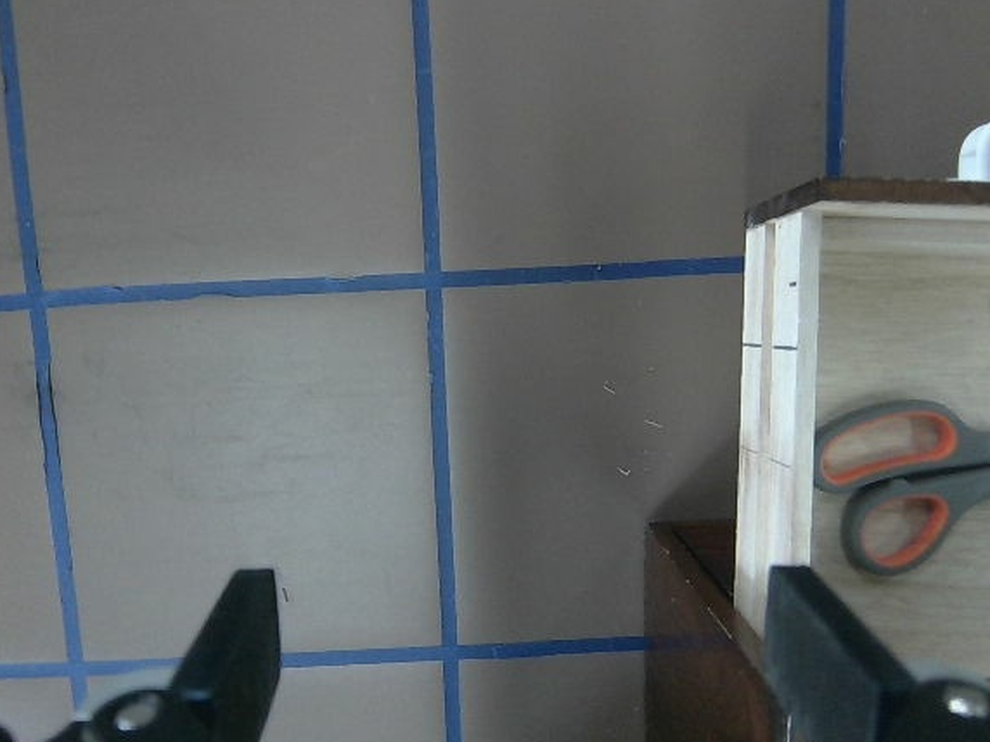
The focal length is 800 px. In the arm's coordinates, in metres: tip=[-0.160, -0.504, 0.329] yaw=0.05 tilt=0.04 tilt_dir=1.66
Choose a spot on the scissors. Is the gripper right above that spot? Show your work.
Scissors: at (912, 466)
Going straight down, the gripper lands at: (476, 416)
Gap right in the image ≈ 0.201 m
Gap up in the image ≈ -0.010 m
Image right, in the arm's axes = (cos(yaw), sin(yaw)) = (cos(0.05), sin(0.05)) = (0.999, 0.050)
Image up, in the arm's axes = (-sin(yaw), cos(yaw)) = (-0.050, 0.999)
Move = gap right × image right + gap up × image up = 0.201 × (0.999, 0.050) + (-0.010) × (-0.050, 0.999) = (0.201, 0.000) m
New position = tip + move = (-0.160, -0.504) + (0.201, 0.000) = (0.041, -0.504) m
Length of the move = √(0.201² + 0.000²) = 0.201 m
Lined up (within 0.02 m)? 0.201 ≥ 0.02, so no
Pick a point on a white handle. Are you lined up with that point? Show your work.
White handle: at (978, 154)
Going straight down, the gripper lands at: (476, 416)
Gap right in the image ≈ 0.258 m
Gap up in the image ≈ 0.142 m
Image right, in the arm's axes = (cos(yaw), sin(yaw)) = (cos(0.05), sin(0.05)) = (0.999, 0.050)
Image up, in the arm's axes = (-sin(yaw), cos(yaw)) = (-0.050, 0.999)
Move = gap right × image right + gap up × image up = 0.258 × (0.999, 0.050) + 0.142 × (-0.050, 0.999) = (0.251, 0.155) m
New position = tip + move = (-0.160, -0.504) + (0.251, 0.155) = (0.091, -0.349) m
Length of the move = √(0.251² + 0.155²) = 0.295 m
Lined up (within 0.02 m)? 0.295 ≥ 0.02, so no
